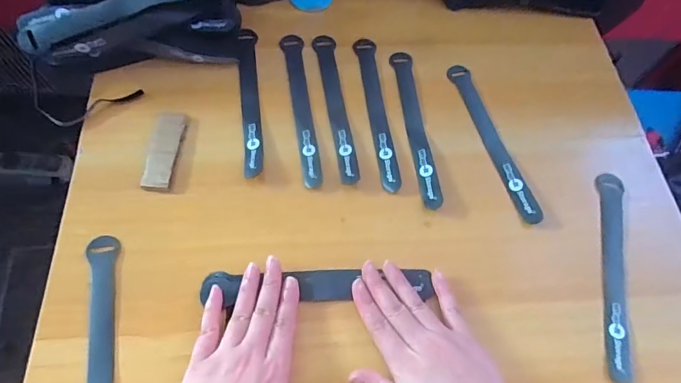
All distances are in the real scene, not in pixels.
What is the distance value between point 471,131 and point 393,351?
248 millimetres

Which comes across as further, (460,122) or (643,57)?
(643,57)

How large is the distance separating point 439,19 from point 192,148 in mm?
357

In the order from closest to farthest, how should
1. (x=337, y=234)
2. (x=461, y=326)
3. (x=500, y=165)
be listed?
1. (x=461, y=326)
2. (x=337, y=234)
3. (x=500, y=165)

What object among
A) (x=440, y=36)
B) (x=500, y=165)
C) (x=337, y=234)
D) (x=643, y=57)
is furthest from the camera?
(x=643, y=57)

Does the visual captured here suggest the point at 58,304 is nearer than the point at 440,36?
Yes

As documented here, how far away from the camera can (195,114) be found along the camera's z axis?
439 mm

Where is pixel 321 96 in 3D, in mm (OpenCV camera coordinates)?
(-22, -107, 463)

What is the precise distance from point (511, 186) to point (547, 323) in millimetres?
134

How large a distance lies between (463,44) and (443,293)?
0.33 meters

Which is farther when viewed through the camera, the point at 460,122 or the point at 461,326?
the point at 460,122

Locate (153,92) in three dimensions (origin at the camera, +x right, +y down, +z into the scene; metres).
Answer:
(-0.204, -0.109, 0.451)

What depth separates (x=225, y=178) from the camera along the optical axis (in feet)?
1.33

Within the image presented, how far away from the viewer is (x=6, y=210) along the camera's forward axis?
1.00 meters

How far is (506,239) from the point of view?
0.39 metres

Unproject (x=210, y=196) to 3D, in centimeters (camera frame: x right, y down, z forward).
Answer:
(-12.5, 0.5, 39.7)

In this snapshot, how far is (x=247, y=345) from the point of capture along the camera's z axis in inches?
12.29

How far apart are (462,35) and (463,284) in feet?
1.08

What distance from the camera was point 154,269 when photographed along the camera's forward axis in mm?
361

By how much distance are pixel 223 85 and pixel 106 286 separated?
0.24m

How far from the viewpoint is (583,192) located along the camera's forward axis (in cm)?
42.0

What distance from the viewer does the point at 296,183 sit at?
40.9 cm

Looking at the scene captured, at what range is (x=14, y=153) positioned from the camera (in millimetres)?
1006
